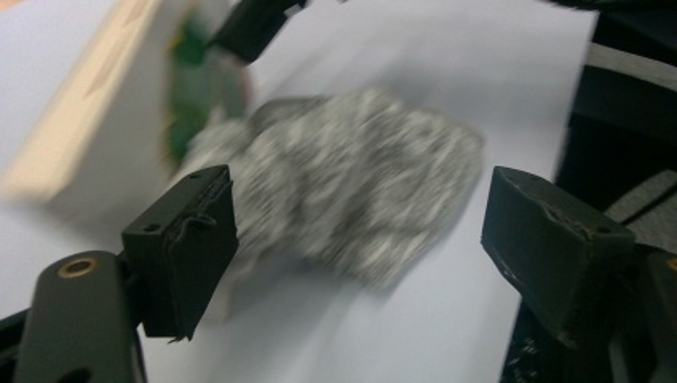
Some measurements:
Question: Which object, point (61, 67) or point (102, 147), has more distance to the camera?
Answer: point (61, 67)

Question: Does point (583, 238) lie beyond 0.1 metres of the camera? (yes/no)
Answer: no

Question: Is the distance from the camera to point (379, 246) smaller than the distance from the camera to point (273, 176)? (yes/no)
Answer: no

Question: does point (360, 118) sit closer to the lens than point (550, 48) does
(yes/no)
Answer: yes

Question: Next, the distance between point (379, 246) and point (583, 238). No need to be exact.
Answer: 0.14 metres

